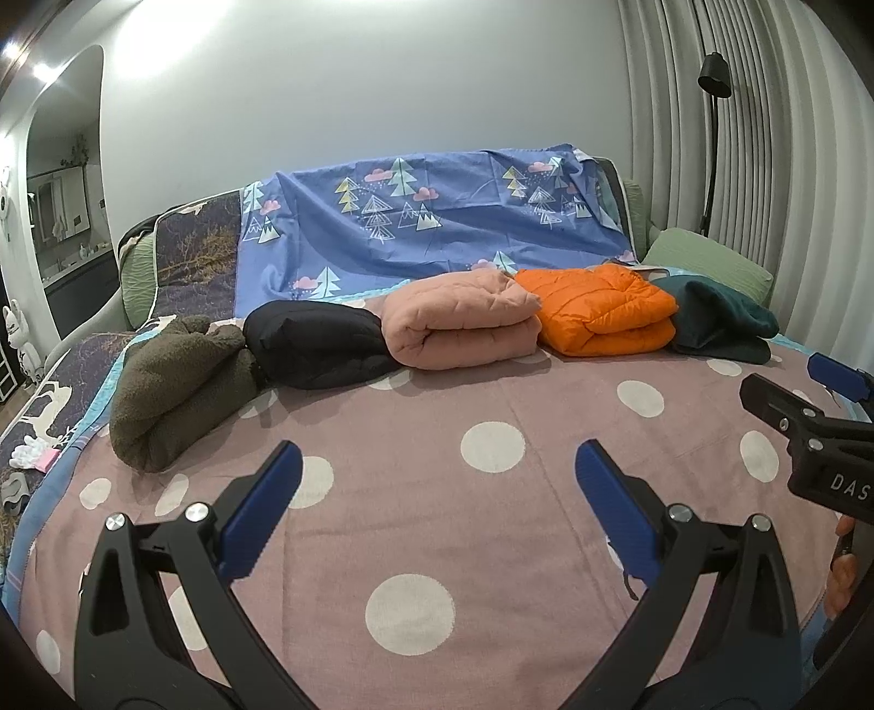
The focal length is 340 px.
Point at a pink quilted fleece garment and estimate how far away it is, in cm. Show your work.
Position in the image: (465, 319)
Opposite edges: (382, 329), (538, 310)
Apparent size = sqrt((538 - 382)^2 + (329 - 310)^2) = 157 px
True size: about 21.7 cm
Distance from the camera = focal length * true size / apparent size = 340 * 21.7 / 157 = 47.0 cm
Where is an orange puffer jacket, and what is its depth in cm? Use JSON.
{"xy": [602, 309], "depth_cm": 45.1}
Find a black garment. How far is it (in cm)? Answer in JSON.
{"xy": [305, 343], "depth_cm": 41.9}
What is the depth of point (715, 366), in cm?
39.9
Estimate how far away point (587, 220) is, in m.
1.135
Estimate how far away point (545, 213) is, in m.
1.127
